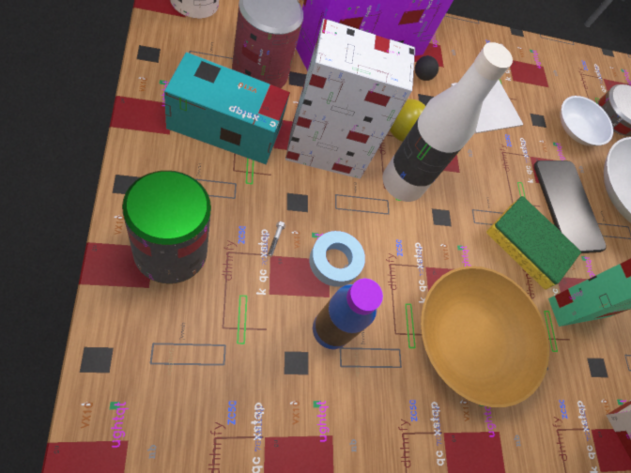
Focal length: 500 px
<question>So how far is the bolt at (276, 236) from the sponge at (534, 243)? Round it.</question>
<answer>33 centimeters</answer>
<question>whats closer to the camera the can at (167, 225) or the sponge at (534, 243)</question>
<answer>the can</answer>
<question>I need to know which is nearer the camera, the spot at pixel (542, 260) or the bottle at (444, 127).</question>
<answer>the bottle at (444, 127)</answer>
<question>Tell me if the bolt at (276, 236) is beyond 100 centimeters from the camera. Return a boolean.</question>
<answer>false</answer>
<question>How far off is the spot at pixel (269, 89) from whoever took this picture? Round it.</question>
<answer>58 centimeters</answer>
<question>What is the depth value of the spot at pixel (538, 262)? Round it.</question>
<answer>62 centimeters</answer>
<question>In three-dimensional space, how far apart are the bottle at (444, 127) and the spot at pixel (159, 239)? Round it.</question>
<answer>30 centimeters</answer>
